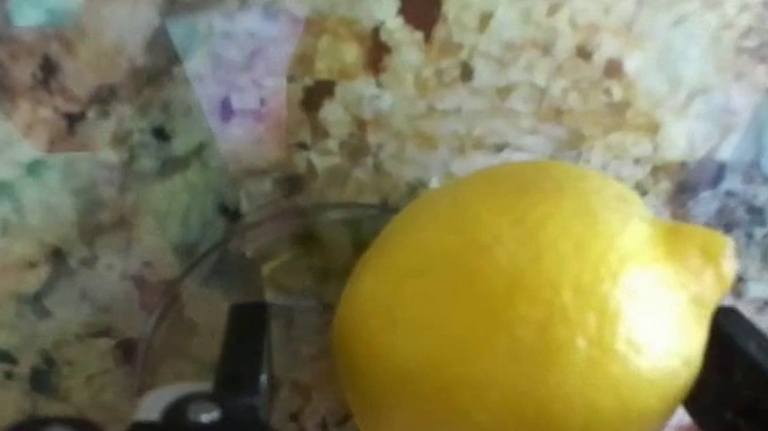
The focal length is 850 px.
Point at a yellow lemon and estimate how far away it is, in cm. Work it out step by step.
Location: (518, 329)
Opposite edges: (359, 257), (672, 412)
Size in pixels = √((672 - 359)² + (412 - 257)²) = 349 px
Actual size ≈ 6.0 cm
Distance from the camera = focal length × actual size / size in pixels = 850 × 6.0 / 349 = 14.6 cm
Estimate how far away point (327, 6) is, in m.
0.162
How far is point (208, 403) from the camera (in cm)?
11.9
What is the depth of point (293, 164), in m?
0.173
